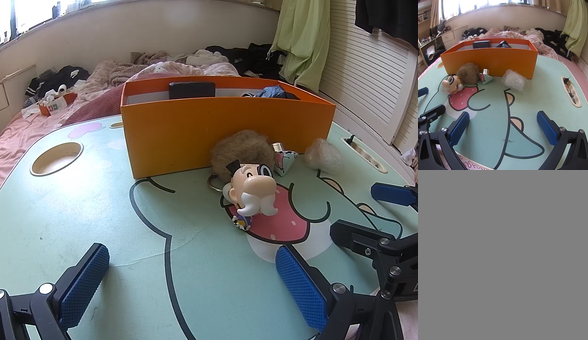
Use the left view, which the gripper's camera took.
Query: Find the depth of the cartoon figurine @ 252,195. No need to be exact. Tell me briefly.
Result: Close to 114 millimeters.
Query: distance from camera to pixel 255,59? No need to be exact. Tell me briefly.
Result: Approximately 1114 millimeters.
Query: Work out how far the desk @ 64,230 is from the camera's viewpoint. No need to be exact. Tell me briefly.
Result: About 114 millimeters.
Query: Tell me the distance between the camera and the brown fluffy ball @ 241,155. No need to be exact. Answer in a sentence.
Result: It's 150 millimeters away.
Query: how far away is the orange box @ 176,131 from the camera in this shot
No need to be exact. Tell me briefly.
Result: Close to 153 millimeters.
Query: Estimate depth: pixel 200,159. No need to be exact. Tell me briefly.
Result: Somewhere near 177 millimeters.
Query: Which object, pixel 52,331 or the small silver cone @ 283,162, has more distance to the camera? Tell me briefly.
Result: The small silver cone @ 283,162, by depth.
